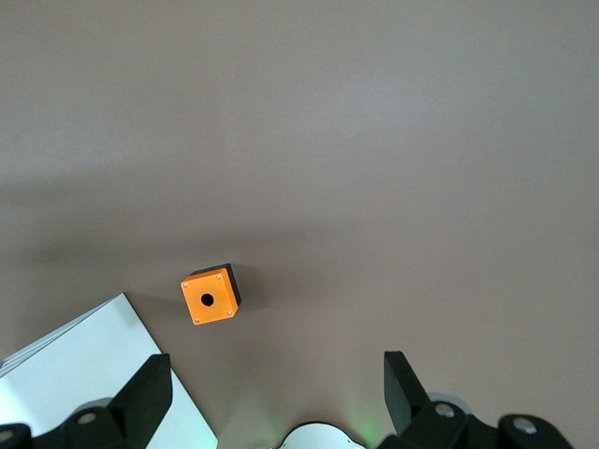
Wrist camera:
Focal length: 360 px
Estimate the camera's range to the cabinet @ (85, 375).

49.0 cm.

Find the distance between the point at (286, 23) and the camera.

56.9 cm.

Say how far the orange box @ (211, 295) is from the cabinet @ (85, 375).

20.1 cm.

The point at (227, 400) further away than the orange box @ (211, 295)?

Yes.

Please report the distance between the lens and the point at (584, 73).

56.0 cm.

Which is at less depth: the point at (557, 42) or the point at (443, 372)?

The point at (557, 42).

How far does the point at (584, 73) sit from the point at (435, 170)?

26.6 cm.

